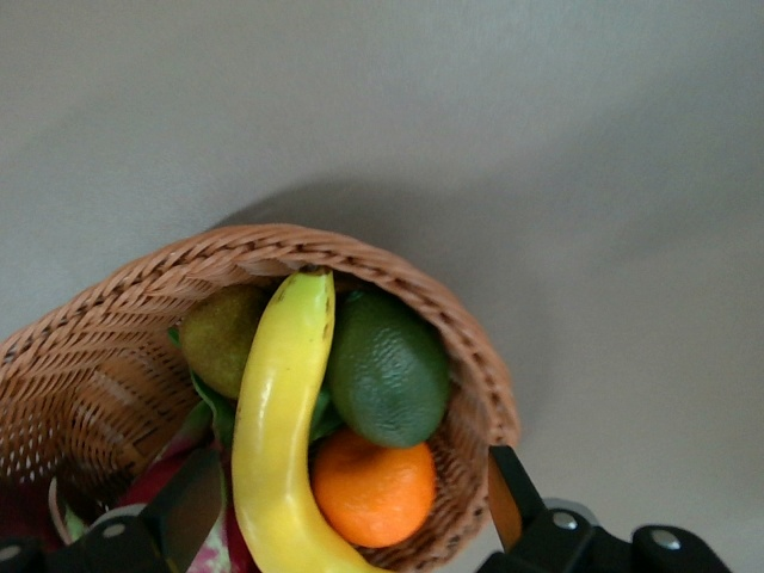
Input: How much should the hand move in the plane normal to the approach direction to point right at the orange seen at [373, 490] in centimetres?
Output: right 0.5, down 5.7
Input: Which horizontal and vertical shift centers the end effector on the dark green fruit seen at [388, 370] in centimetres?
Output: right 1.3, up 1.3
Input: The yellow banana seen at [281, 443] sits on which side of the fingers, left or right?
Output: left
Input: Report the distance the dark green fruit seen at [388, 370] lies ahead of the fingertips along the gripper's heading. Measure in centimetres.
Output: 6.1
